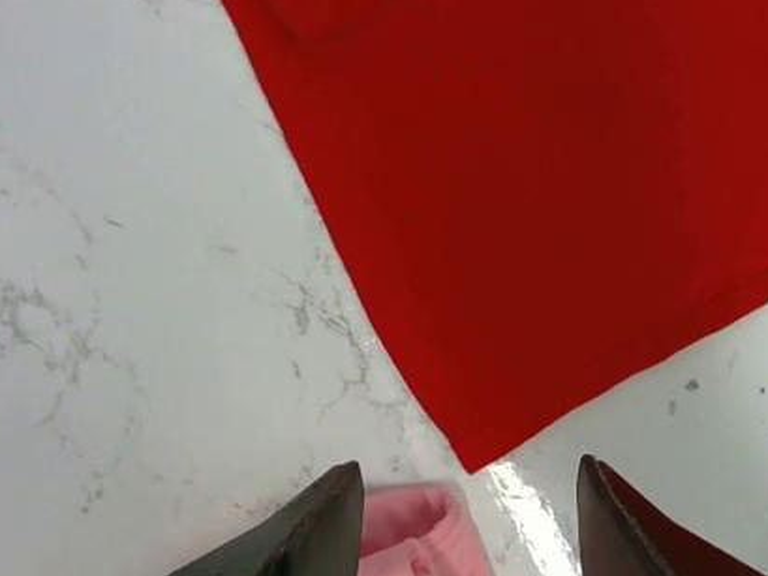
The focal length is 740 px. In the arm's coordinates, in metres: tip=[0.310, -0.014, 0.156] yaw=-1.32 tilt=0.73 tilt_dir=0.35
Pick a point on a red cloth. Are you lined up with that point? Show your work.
Red cloth: at (579, 147)
Going straight down, the gripper lands at: (503, 378)
Offset right in the picture ≈ 0.028 m
Offset up in the picture ≈ 0.088 m
Picture right, in the arm's axes = (cos(yaw), sin(yaw)) = (cos(-1.32), sin(-1.32)) = (0.248, -0.969)
Picture up, in the arm's axes = (-sin(yaw), cos(yaw)) = (0.969, 0.248)
Move = offset right × picture right + offset up × picture up = 0.028 × (0.248, -0.969) + 0.088 × (0.969, 0.248) = (0.092, -0.005) m
Target = tip + move = (0.310, -0.014) + (0.092, -0.005) = (0.402, -0.019) m
Distance to move = √(0.092² + (-0.005)²) = 0.092 m
Lined up (within 0.02 m)? 0.092 ≥ 0.02, so no
